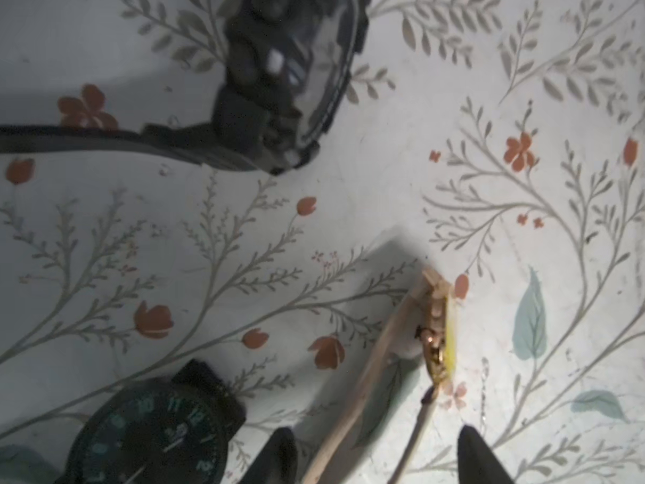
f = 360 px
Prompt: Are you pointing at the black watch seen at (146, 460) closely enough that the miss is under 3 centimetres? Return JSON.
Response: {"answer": false}

